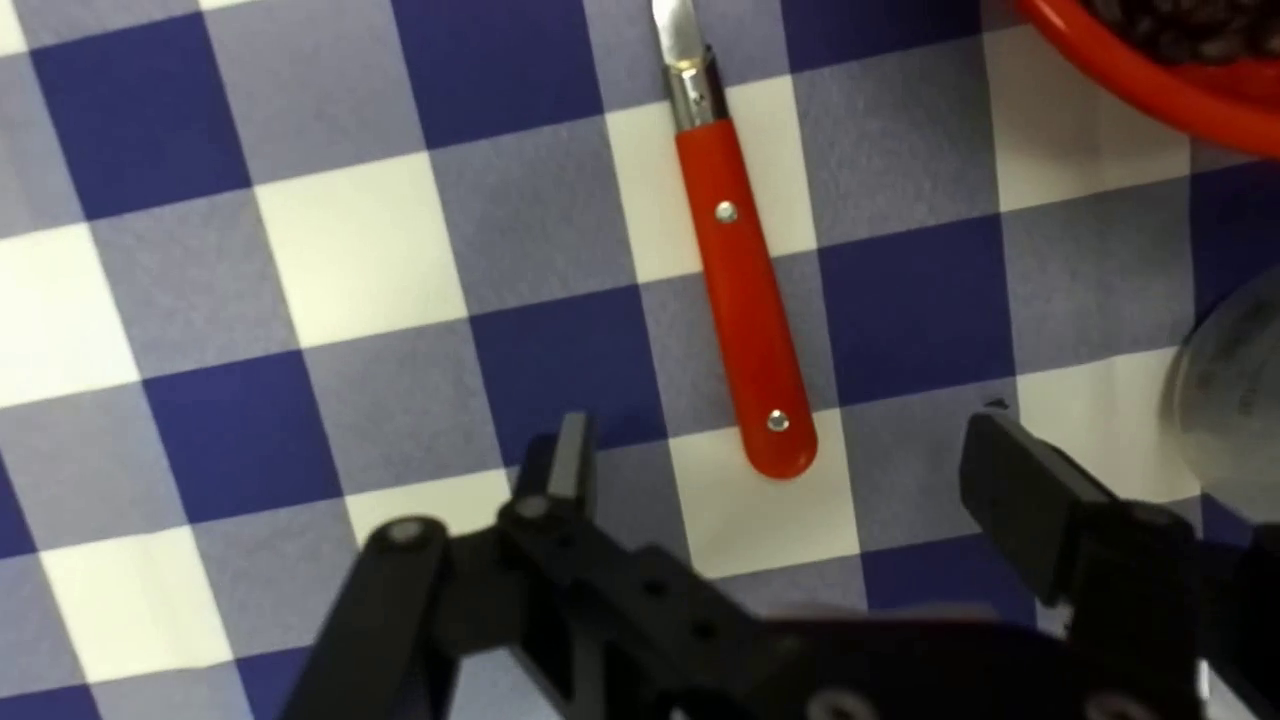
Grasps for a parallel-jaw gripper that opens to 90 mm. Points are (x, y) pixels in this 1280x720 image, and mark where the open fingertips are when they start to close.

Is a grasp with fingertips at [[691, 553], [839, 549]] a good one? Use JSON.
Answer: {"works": false, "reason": "misses"}

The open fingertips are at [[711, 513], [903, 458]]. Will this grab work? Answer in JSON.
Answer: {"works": false, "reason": "slips"}

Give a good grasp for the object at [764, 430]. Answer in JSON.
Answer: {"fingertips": [[621, 290], [856, 238]]}

